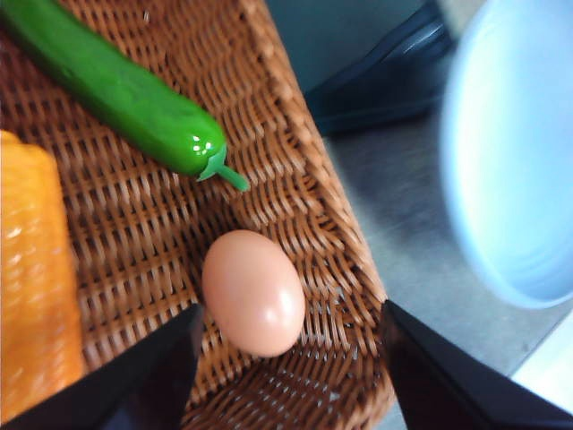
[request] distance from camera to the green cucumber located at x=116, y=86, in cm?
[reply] ~17.6 cm
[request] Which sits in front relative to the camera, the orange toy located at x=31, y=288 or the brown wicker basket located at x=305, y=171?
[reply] The orange toy
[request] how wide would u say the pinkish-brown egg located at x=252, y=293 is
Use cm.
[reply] ~4.2 cm
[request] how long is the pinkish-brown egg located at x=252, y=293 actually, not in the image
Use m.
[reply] ~0.060 m
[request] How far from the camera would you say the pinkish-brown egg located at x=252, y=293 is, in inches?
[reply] ~6.9 in
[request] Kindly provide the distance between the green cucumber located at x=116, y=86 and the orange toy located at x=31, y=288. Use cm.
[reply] ~9.1 cm
